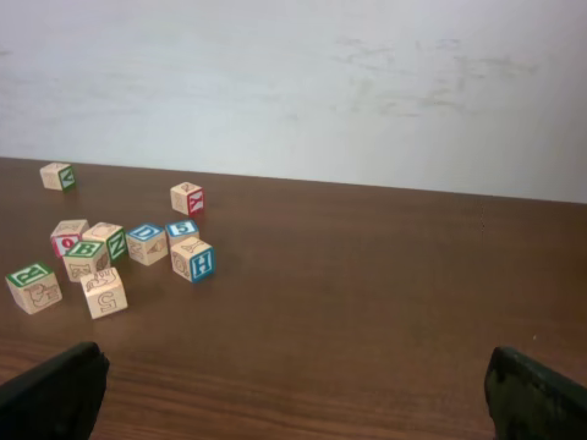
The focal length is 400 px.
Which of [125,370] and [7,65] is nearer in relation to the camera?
[125,370]

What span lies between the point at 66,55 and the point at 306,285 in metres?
0.513

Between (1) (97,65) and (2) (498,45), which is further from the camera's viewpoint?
(1) (97,65)

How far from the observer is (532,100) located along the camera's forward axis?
0.533 meters

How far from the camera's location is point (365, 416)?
0.890ft

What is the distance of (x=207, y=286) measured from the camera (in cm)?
39.0

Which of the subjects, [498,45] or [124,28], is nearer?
[498,45]

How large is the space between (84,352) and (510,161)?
0.621 m

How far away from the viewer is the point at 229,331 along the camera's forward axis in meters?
0.339

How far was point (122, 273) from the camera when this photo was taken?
0.407 m

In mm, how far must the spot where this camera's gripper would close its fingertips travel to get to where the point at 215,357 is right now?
238

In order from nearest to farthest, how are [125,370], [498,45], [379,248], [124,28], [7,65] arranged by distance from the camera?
1. [125,370]
2. [379,248]
3. [498,45]
4. [124,28]
5. [7,65]

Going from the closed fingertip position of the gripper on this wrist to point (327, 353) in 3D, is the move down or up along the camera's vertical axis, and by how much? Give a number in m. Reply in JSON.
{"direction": "down", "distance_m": 0.073}

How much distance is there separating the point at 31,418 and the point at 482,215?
563 mm

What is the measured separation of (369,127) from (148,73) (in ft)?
1.111

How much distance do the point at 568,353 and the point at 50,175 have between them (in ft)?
2.138

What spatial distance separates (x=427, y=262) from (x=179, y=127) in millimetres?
421

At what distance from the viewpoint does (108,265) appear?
0.408 metres

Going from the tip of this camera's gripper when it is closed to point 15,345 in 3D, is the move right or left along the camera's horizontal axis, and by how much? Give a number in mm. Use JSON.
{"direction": "left", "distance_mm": 224}

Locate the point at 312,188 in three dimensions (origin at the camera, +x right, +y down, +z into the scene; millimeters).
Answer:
(29, -47, 604)

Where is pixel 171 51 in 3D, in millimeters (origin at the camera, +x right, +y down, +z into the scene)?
(-175, -243, 569)

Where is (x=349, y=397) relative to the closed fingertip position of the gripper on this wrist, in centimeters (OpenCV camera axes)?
(4.0, 9.3, 19.0)

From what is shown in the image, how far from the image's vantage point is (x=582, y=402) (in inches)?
2.59

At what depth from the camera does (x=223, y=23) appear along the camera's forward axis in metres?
0.541

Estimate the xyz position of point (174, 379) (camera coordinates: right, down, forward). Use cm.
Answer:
(-8.8, 11.8, 29.3)

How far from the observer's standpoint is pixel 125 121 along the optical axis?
63.0 centimetres

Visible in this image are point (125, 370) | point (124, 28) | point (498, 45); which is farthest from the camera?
point (124, 28)
